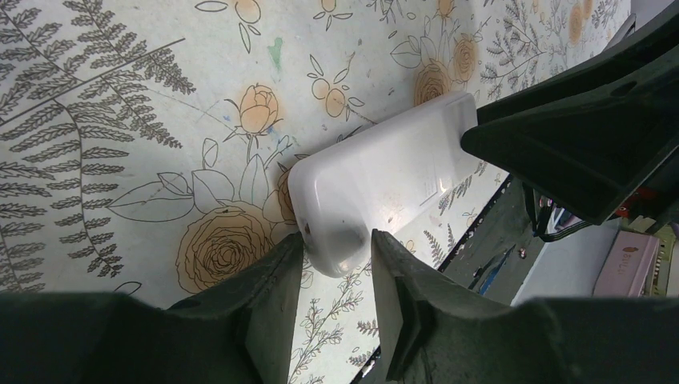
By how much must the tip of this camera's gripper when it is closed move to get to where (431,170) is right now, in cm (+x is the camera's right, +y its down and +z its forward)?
(4.9, -3.2, 3.2)

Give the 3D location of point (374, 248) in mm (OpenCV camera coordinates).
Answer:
(12, 20, 129)

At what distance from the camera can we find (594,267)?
577 mm

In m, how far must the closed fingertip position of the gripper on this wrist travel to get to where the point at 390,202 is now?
0.033

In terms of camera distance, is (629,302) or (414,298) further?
(414,298)

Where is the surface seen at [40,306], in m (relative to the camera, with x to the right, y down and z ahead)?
(-0.029, 0.011, 0.033)

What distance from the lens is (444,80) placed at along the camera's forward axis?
211 mm

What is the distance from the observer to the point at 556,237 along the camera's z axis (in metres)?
0.365

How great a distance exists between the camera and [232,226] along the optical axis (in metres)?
0.132

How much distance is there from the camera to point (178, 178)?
0.116 metres

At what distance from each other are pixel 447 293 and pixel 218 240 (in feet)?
0.285

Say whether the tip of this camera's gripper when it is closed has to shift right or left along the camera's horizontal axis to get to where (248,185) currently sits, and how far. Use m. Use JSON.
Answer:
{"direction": "left", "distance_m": 0.034}

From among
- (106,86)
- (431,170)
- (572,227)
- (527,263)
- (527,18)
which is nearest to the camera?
(106,86)

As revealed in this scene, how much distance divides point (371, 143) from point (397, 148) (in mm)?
17

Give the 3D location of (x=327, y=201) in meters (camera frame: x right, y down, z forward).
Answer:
(-0.006, 0.002, 0.137)

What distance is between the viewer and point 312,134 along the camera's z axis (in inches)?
5.93

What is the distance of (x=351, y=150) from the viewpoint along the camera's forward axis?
14.3cm

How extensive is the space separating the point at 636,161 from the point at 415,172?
9.3 centimetres

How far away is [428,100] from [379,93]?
0.141 feet

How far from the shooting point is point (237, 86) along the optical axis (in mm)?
125

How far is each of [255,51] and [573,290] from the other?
1.862ft

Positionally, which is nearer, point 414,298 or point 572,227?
point 414,298

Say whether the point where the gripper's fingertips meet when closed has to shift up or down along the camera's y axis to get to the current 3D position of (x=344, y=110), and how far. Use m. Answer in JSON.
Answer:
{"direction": "up", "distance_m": 0.059}

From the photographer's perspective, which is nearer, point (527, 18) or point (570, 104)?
point (570, 104)

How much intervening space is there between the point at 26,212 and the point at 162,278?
4.3 centimetres

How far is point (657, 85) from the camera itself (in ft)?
0.408

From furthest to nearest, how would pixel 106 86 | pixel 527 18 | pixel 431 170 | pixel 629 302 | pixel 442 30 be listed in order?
pixel 527 18
pixel 442 30
pixel 431 170
pixel 106 86
pixel 629 302
